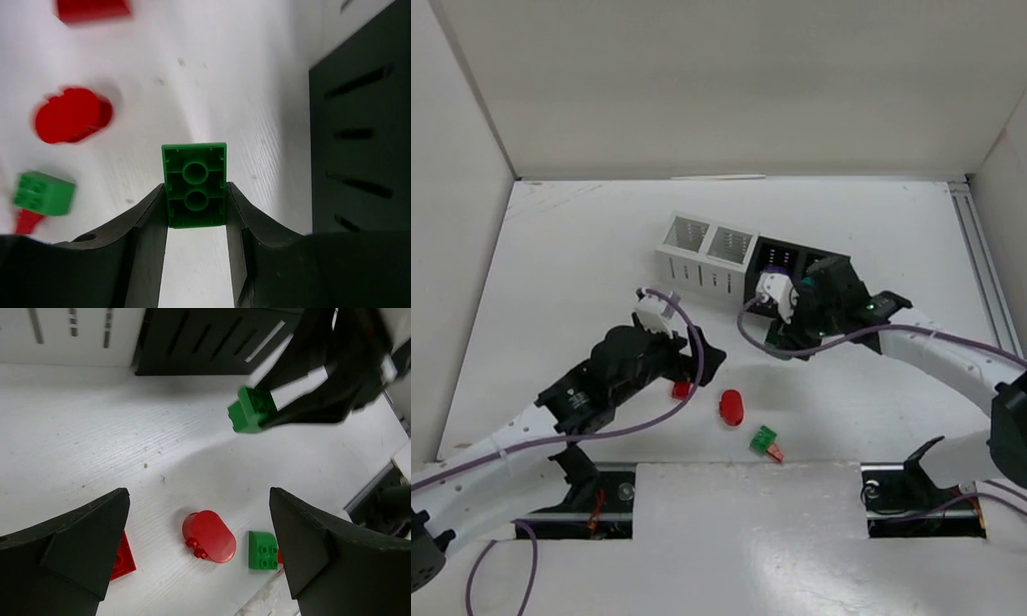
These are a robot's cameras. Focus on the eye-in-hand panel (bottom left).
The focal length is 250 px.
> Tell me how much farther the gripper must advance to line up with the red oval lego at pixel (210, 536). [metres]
0.032 metres.
